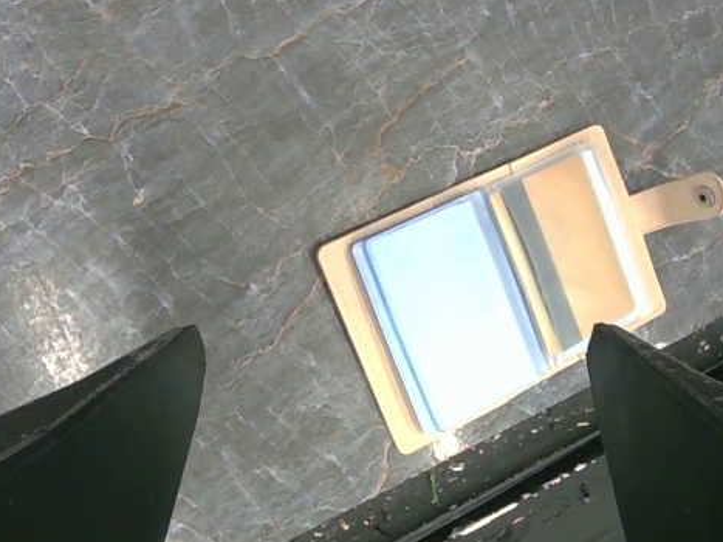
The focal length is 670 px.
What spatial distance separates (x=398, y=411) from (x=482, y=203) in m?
0.10

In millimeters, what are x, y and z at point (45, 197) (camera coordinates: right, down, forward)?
(-121, -28, 264)

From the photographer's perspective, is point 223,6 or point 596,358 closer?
point 596,358

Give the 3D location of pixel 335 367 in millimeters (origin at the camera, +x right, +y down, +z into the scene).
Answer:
(-11, 43, 298)

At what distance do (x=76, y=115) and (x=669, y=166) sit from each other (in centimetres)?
28.2

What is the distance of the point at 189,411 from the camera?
142 mm

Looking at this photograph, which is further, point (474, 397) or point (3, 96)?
point (474, 397)

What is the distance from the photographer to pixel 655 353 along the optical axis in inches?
4.63

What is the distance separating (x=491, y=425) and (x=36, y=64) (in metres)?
0.25

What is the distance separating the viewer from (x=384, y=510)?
323 mm

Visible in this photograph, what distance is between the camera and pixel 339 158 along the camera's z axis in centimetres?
29.4

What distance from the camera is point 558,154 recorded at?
0.32 m

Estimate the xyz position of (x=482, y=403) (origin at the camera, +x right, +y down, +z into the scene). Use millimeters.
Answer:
(57, 62, 310)

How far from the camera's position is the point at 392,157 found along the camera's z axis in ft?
0.98

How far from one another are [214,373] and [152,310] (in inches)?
1.43

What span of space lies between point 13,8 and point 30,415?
218 millimetres

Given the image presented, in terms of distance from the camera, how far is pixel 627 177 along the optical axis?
33.5cm

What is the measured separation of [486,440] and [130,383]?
0.25m

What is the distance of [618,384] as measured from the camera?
12.7 centimetres

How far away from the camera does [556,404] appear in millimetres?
344

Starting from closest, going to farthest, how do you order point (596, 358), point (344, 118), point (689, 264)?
1. point (596, 358)
2. point (344, 118)
3. point (689, 264)

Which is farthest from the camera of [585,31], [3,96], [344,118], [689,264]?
[689,264]
